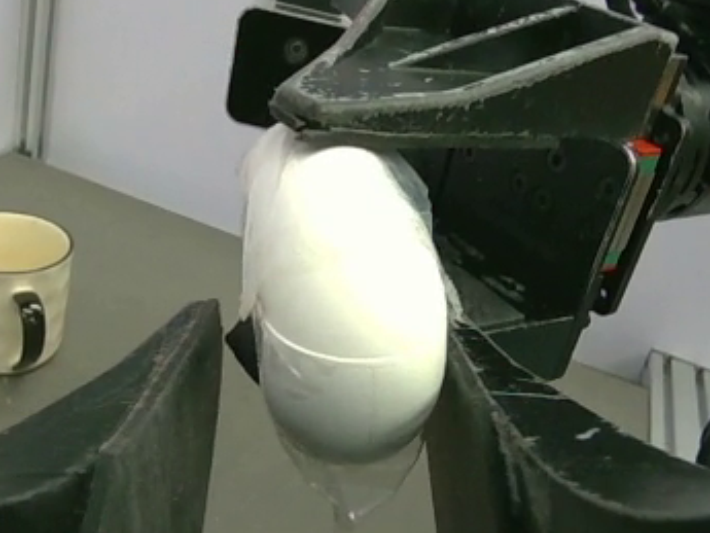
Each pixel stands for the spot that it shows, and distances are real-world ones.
the spot at pixel (85, 210)–the spot at pixel (13, 83) distance	0.214m
estimated depth of the spot at pixel (492, 44)	0.157m
the spot at pixel (58, 422) z-depth	0.089m
the spot at pixel (58, 422) / the spot at pixel (297, 402) distance	0.030m
